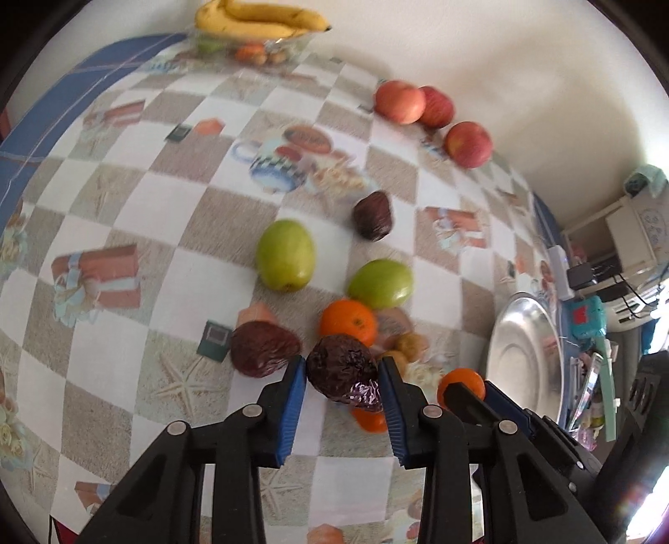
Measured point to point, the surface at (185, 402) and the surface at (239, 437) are 0.101 m apart.
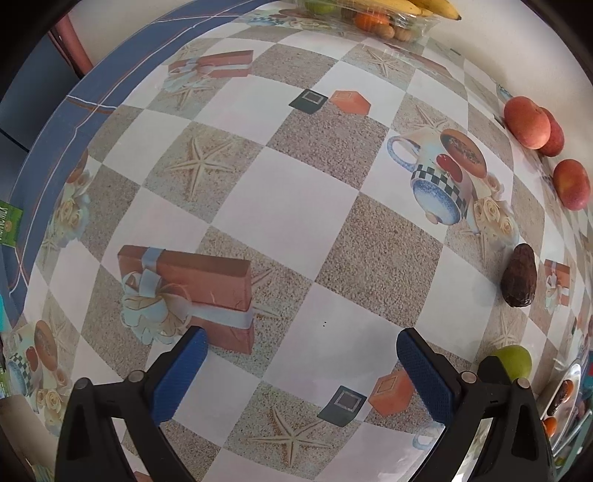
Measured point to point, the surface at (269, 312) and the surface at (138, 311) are 0.080 m apart.
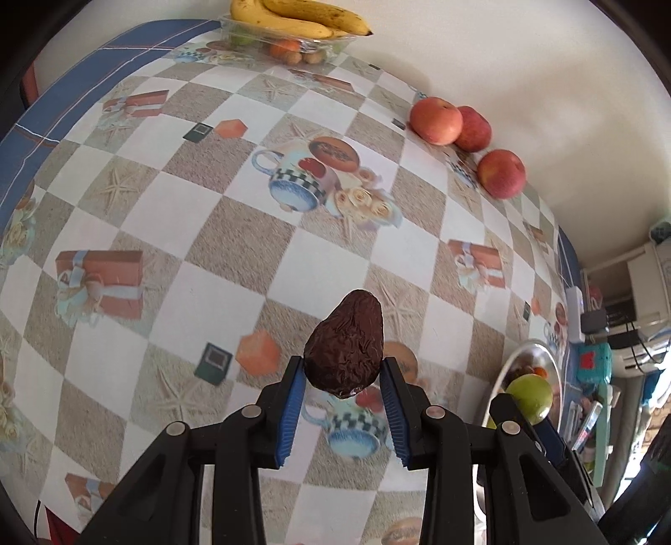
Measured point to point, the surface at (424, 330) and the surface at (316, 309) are 0.097 m apart.
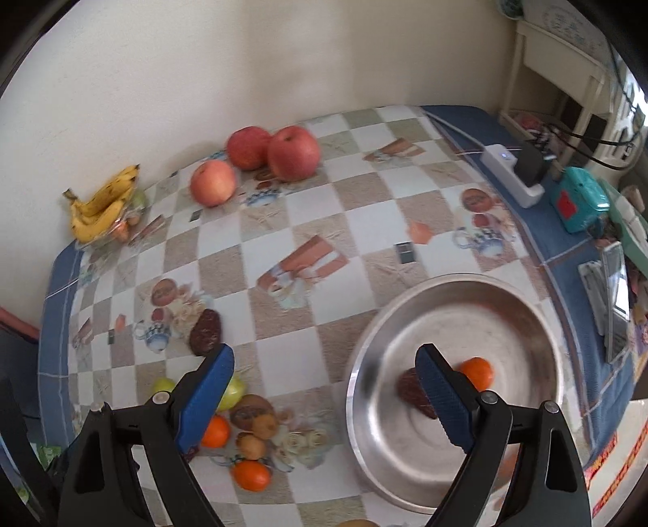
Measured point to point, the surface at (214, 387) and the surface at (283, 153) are 0.286 m apart.
